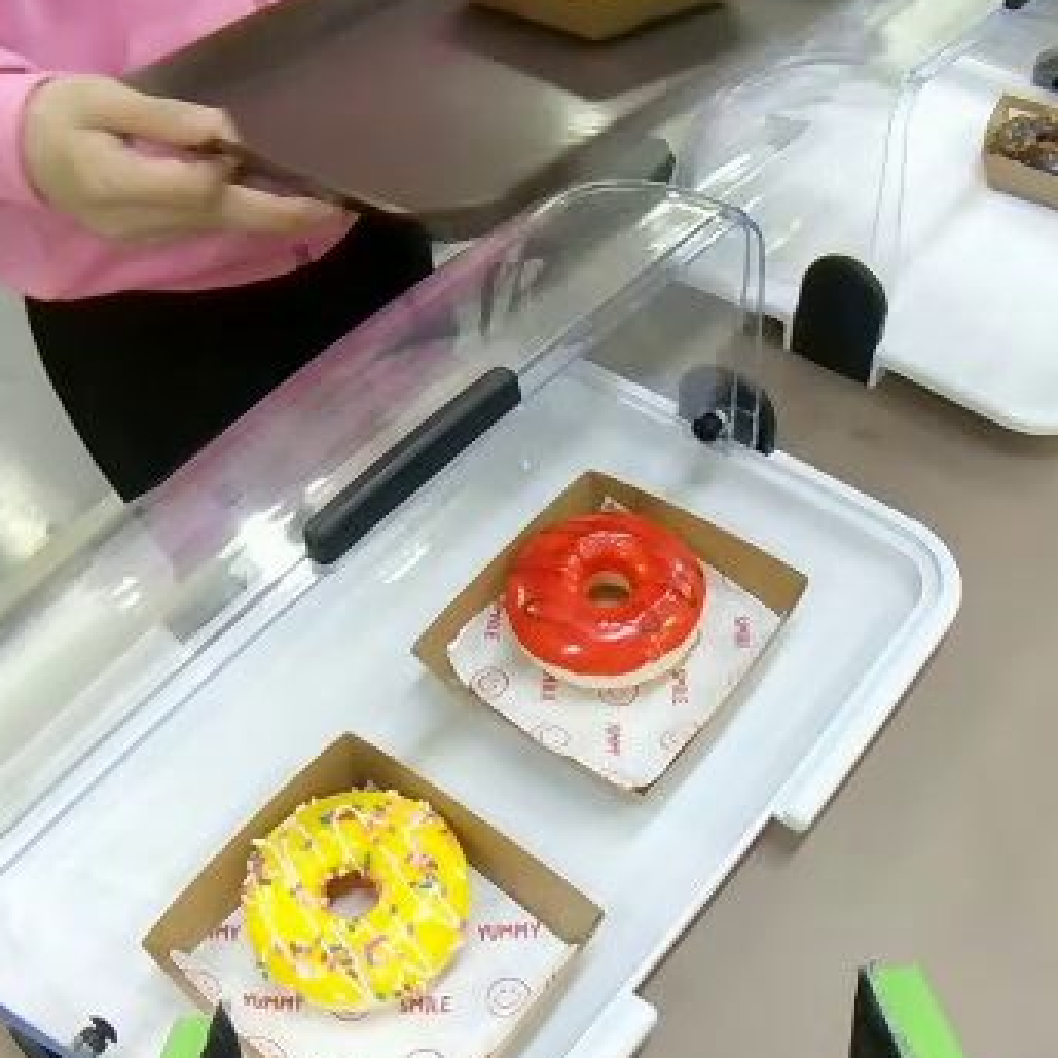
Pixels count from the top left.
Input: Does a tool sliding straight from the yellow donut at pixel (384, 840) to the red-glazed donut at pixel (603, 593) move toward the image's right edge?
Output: yes
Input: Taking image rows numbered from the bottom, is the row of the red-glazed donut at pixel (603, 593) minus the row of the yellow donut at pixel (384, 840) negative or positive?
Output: positive
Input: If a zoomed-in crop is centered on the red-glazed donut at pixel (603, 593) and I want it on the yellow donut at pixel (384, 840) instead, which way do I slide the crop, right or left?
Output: left
